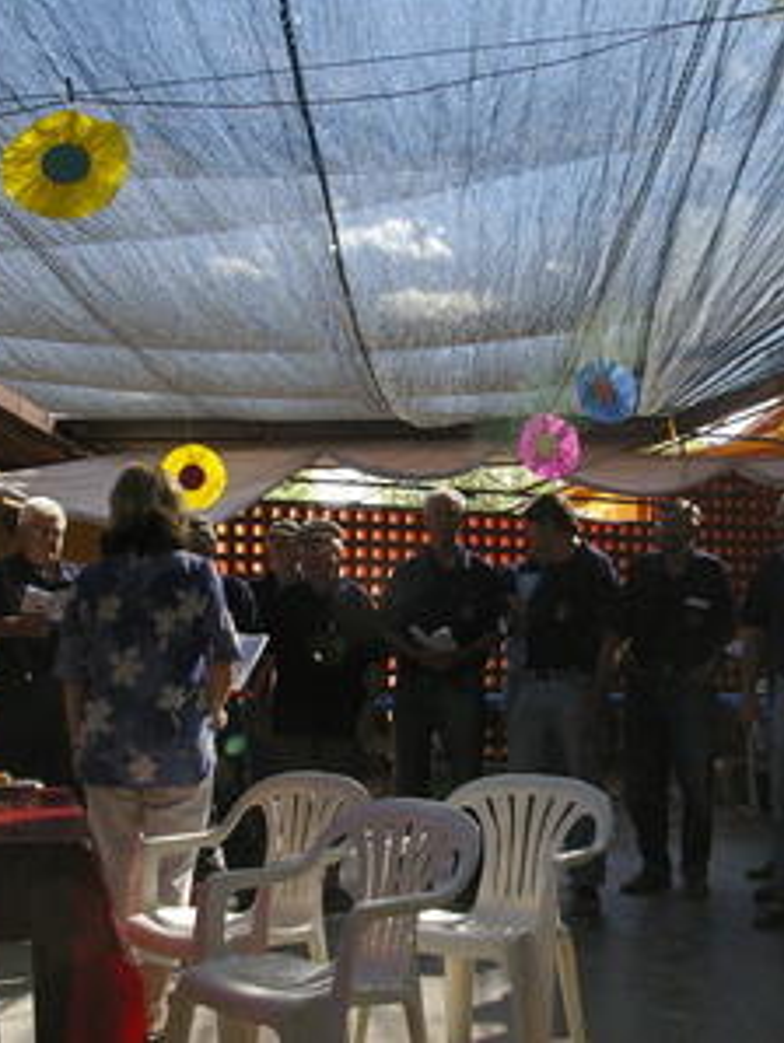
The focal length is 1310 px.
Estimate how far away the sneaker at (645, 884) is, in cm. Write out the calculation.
Edge pixels: (621, 884), (671, 884)
Physical size parallel to the image plane ≈ 22.7 cm
Size in the image = 671 - 621 = 50 px
Depth = focal length * physical size / size in the image = 1310 * 22.7 / 50 = 594.7 cm
